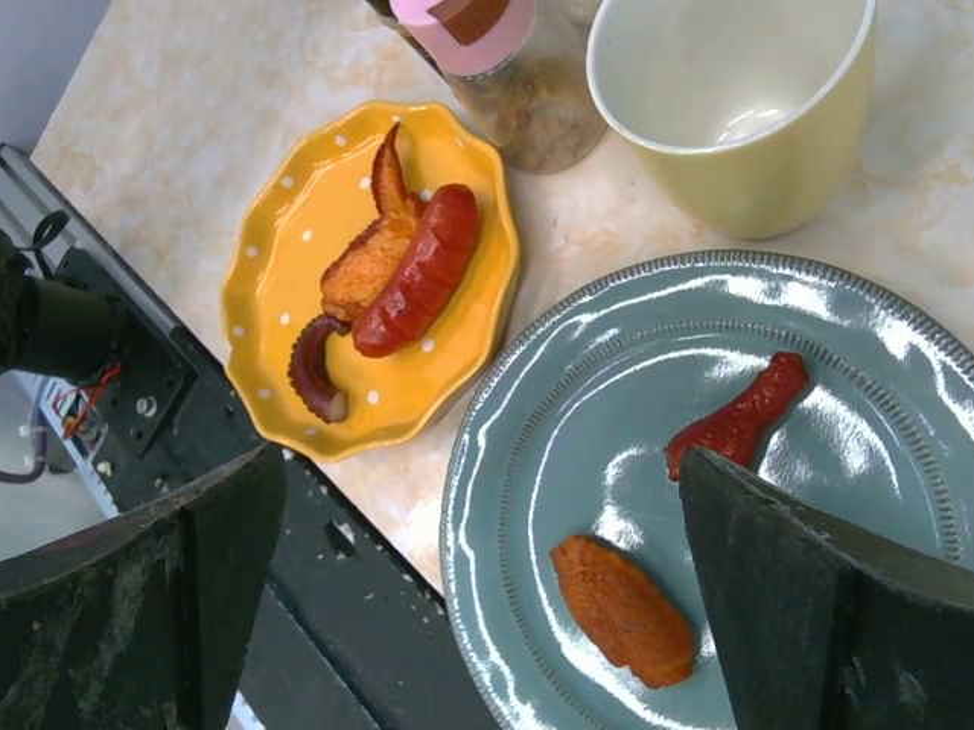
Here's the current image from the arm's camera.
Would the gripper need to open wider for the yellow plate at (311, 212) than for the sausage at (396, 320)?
yes
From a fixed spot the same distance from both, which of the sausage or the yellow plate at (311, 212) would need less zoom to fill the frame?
the yellow plate
